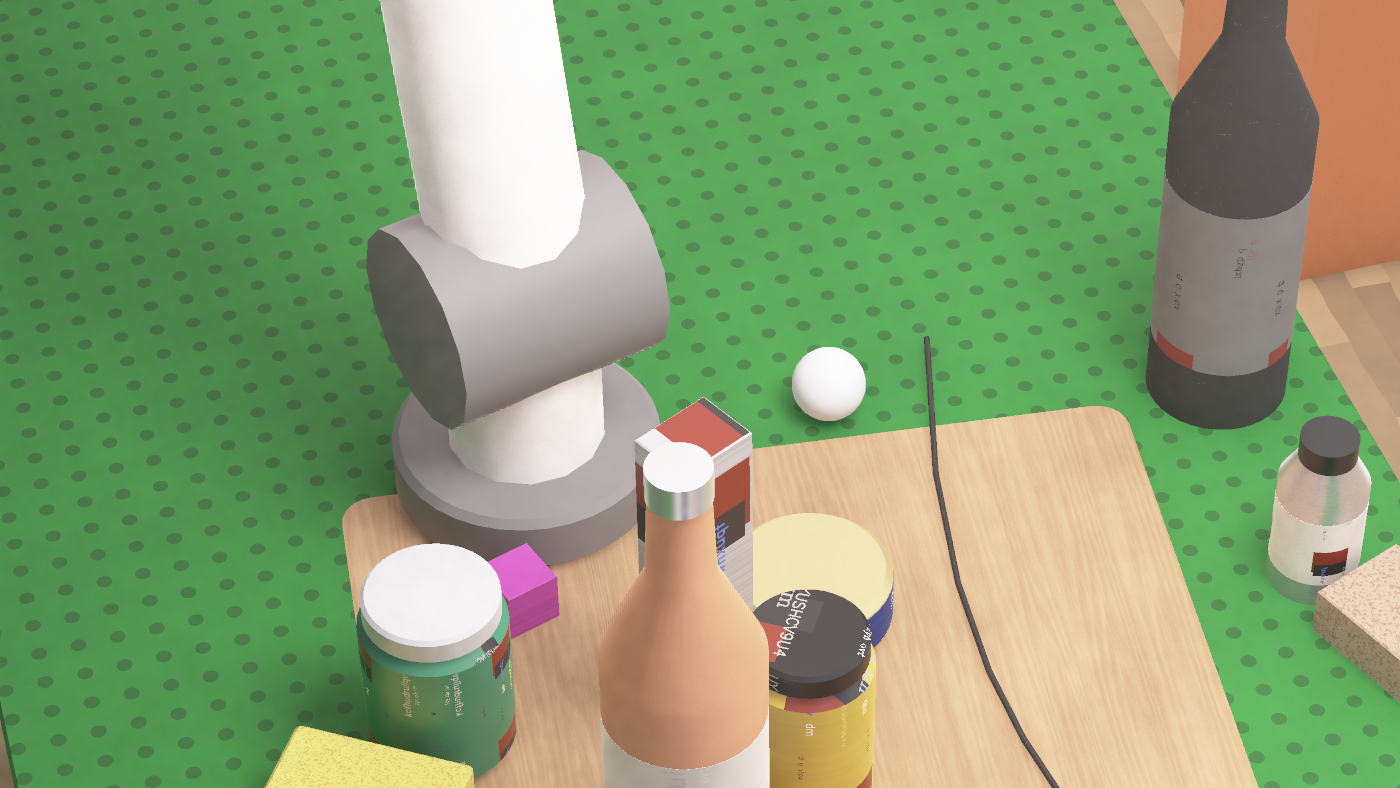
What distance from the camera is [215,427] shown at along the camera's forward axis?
2.077 metres

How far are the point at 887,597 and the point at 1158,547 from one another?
160 millimetres

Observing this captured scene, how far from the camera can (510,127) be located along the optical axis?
186.1 cm

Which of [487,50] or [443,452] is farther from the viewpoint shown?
[443,452]

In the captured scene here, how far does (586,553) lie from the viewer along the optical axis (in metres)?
1.998

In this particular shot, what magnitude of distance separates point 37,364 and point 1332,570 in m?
0.712

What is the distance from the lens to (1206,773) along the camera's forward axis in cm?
189.2

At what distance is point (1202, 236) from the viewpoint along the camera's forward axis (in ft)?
6.489

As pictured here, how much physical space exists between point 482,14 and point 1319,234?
62.23 inches

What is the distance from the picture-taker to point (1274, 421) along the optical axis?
6.791ft

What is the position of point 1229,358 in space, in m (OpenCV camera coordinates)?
(0.279, -0.019, 2.029)

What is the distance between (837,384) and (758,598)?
0.535 feet

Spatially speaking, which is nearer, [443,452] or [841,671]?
[841,671]

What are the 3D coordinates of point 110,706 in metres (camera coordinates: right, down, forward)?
(-0.296, 0.157, 1.933)

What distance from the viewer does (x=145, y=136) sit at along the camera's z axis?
2255 mm

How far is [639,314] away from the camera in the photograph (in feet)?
6.342

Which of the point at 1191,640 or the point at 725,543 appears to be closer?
the point at 725,543
